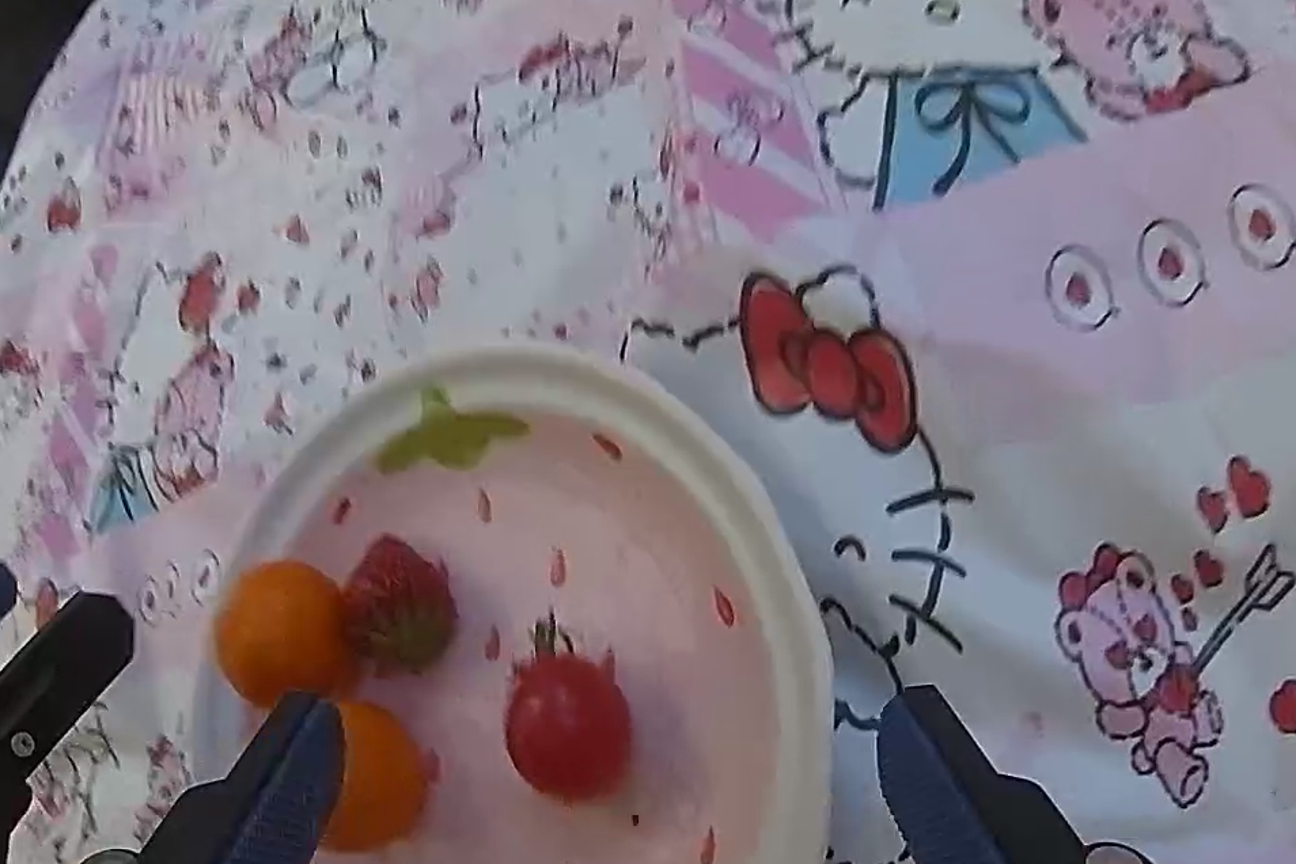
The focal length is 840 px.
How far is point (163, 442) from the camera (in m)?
0.29
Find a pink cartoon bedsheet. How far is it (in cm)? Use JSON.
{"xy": [1254, 336], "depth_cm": 12.3}
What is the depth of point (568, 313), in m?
0.21
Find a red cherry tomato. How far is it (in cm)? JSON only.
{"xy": [567, 726], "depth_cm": 17.7}
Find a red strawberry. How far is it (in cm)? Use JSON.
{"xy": [401, 603], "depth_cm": 21.0}
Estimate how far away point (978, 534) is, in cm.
15.3
